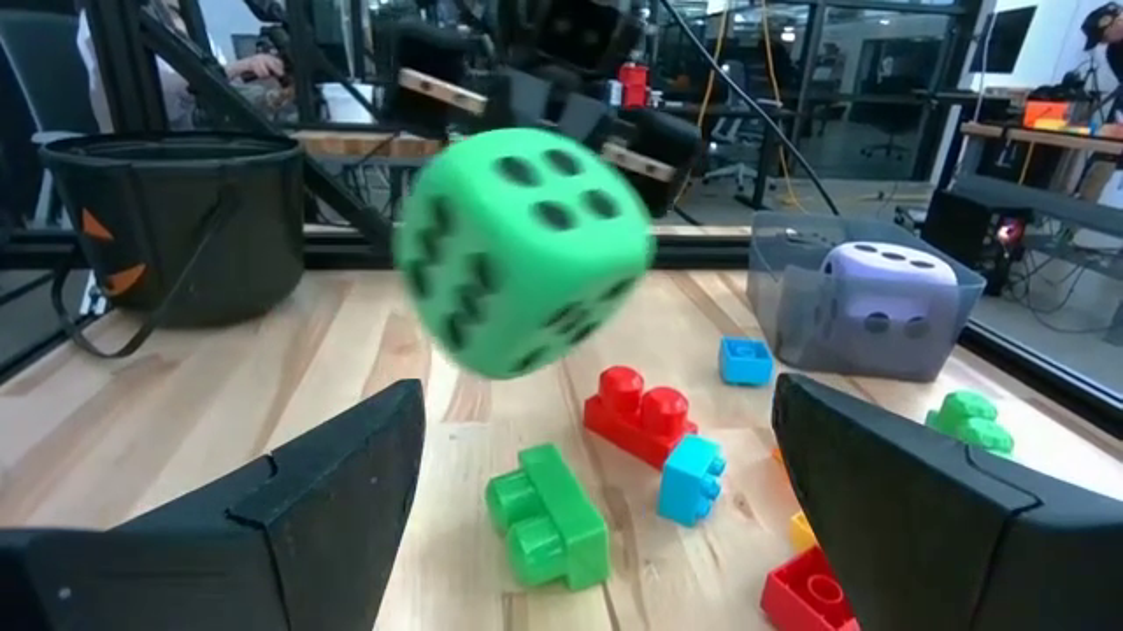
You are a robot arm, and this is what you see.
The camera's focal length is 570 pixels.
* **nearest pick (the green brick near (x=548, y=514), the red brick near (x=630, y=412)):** green brick
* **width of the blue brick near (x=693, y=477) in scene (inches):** 1.2
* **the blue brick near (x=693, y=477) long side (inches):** 1.8
